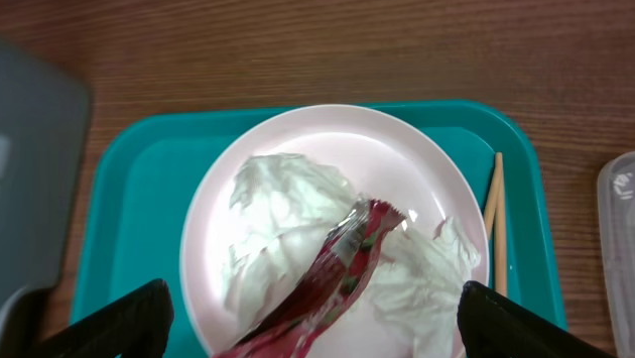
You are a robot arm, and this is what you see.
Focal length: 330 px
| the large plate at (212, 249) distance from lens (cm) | 22 |
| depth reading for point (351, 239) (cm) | 16 |
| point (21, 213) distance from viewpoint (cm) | 22 |
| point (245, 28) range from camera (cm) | 28 |
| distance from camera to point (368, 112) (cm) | 22 |
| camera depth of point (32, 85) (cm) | 23 |
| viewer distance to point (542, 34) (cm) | 25 |
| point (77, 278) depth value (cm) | 24 |
